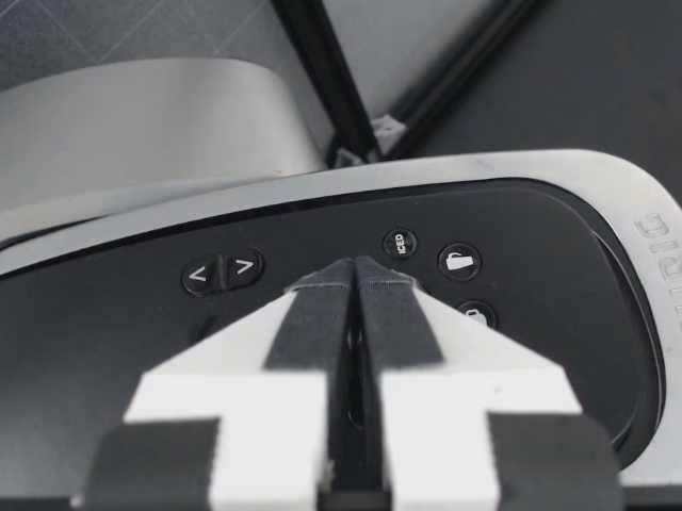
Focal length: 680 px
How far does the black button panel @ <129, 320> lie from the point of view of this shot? 166 mm
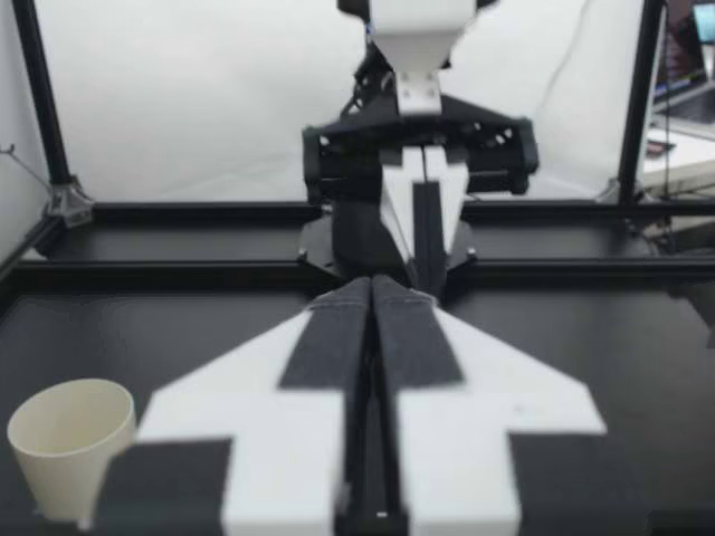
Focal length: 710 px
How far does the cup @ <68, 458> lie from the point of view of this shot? 418 mm
